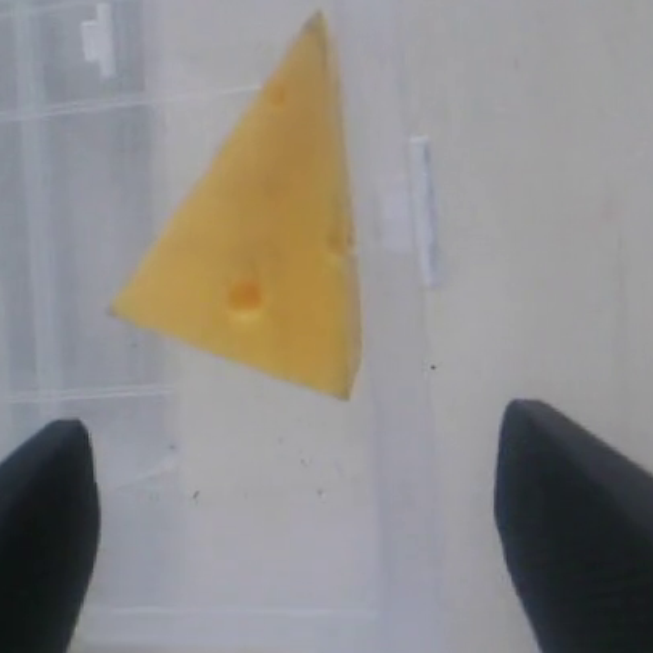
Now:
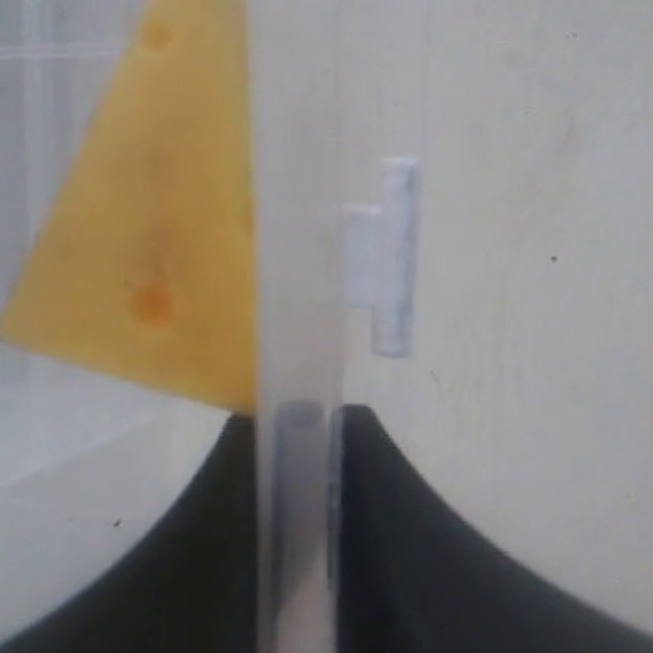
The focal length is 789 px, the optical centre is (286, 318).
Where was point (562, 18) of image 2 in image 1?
[413, 173]
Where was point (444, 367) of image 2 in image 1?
[329, 470]
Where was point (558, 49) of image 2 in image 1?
[412, 198]
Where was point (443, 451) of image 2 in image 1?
[329, 547]
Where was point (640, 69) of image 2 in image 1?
[476, 219]
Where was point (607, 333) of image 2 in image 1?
[460, 443]
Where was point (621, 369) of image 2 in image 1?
[473, 475]
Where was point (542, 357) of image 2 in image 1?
[409, 463]
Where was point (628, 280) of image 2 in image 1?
[475, 397]
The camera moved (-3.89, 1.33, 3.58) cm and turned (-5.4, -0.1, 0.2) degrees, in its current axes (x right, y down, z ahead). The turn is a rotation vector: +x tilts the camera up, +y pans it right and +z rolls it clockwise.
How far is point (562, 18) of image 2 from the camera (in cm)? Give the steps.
Same point in image 1: (413, 173)
Lens distortion: small
Without the rotation = (413, 173) rotated by (5.4, 0.1, -0.2) degrees = (417, 94)
Disparity in x = 417 − 562 = -145 px
Pixels from centre = 417 − 286 = 131 px
Depth = (focal length × move right − pixels from centre × move ahead) ÷ disparity = (789 × (-3.89) − 131 × 3.58) ÷ (-145) = (-3069.21 − 468.98) ÷ (-145) = -3538.19 ÷ (-145) = 24.4 cm
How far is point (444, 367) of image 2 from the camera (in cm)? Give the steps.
Same point in image 1: (329, 470)
Lens distortion: small
Without the rotation = (329, 470) rotated by (5.4, 0.1, -0.2) degrees = (330, 394)
Disparity in x = 330 − 444 = -114 px
Pixels from centre = 330 − 286 = 44 px
Depth = (focal length × move right − pixels from centre × move ahead) ÷ disparity = (789 × (-3.89) − 44 × 3.58) ÷ (-114) = (-3069.21 − 157.52) ÷ (-114) = -3226.73 ÷ (-114) = 28.3 cm
